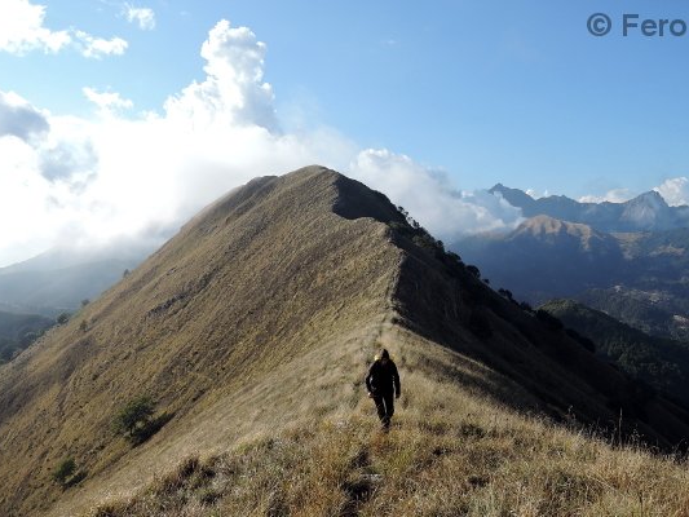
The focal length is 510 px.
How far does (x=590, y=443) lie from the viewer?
36.1 feet

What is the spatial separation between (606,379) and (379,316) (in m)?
56.0

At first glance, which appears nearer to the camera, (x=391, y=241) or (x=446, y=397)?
(x=446, y=397)

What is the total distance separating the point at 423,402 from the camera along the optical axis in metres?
17.6

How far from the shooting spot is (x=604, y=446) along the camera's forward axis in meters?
10.8

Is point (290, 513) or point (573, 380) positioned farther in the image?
point (573, 380)

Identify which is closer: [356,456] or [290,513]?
[290,513]

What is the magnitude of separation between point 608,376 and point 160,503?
81.5m

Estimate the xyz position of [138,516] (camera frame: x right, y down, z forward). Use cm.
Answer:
(-364, 458, 915)

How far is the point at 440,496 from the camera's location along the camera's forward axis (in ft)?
24.6

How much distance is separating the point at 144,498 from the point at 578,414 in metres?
35.9

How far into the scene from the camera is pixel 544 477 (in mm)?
7962

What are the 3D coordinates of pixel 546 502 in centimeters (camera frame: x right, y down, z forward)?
(280, 338, 705)

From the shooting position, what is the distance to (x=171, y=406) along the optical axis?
172ft

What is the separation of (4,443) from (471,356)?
6600cm

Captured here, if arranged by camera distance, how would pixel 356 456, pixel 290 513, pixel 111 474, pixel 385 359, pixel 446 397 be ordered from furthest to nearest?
pixel 111 474 > pixel 446 397 > pixel 385 359 > pixel 356 456 > pixel 290 513

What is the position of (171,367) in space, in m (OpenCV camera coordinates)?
(-20.13, 12.75, 60.04)

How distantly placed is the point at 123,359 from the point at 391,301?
48.1 m

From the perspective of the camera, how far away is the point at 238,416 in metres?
30.3

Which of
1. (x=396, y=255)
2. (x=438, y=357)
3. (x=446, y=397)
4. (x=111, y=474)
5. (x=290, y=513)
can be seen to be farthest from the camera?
(x=396, y=255)

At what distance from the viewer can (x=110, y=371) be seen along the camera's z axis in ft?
234

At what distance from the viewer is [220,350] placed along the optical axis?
57425mm

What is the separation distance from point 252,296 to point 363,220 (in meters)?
19.2
